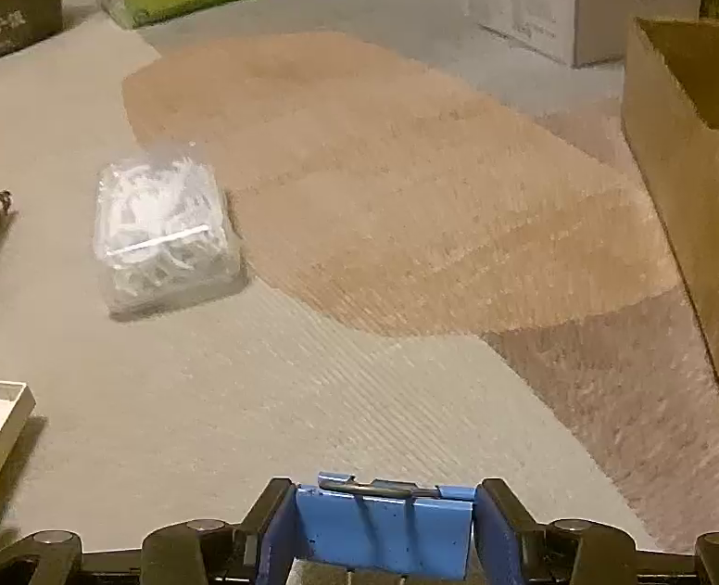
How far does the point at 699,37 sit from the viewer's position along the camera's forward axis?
31.6cm

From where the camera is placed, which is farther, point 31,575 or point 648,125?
point 648,125

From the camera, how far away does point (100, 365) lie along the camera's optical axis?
0.244m

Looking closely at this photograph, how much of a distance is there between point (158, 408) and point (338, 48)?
33.3cm

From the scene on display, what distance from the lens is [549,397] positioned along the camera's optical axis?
0.706 feet

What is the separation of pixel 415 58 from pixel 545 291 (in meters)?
0.253

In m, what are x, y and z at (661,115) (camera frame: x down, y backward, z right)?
(-0.077, -0.268, 0.127)

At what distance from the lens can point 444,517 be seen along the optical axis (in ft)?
0.403

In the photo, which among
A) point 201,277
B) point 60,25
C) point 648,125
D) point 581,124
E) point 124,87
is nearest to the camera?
point 201,277

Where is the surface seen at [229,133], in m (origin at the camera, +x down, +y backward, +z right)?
(-0.090, -0.380, -0.074)

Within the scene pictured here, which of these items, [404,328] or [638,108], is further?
[638,108]

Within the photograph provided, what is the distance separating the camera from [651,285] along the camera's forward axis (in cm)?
25.4

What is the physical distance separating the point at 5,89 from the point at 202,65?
0.185 meters

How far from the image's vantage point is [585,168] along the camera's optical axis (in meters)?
0.324

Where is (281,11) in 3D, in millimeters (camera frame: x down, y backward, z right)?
(-243, -563, -69)

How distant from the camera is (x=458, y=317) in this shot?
24.8cm

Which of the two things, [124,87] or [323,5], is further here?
[323,5]

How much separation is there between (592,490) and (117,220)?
21.4cm

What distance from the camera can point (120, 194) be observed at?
29.6 centimetres

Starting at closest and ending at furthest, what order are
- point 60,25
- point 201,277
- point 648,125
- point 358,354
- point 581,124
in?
1. point 358,354
2. point 201,277
3. point 648,125
4. point 581,124
5. point 60,25

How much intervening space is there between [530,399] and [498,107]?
0.722 feet

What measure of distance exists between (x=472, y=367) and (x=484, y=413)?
2.1 centimetres

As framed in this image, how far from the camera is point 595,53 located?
0.426 meters
